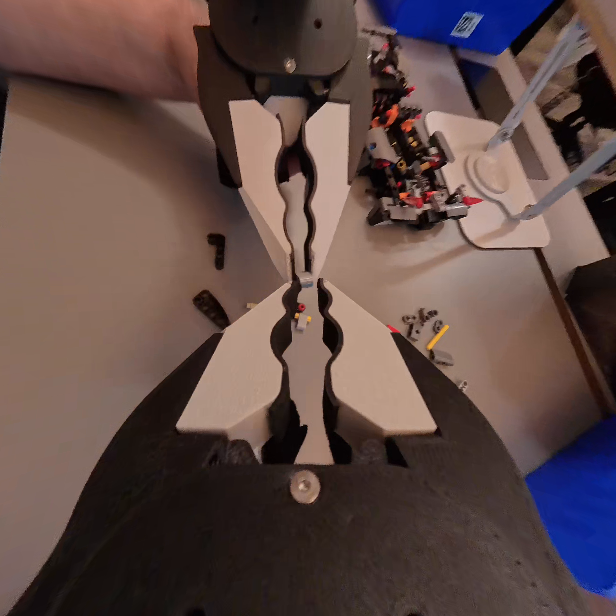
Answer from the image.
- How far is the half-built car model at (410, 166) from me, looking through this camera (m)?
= 0.302
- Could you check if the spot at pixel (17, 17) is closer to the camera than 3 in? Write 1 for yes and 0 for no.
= 0
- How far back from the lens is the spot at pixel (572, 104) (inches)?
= 73.8
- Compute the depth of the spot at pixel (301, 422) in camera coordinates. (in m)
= 0.214
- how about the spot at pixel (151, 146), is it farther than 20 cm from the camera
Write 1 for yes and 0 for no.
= 1
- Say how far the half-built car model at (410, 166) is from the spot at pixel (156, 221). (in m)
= 0.278
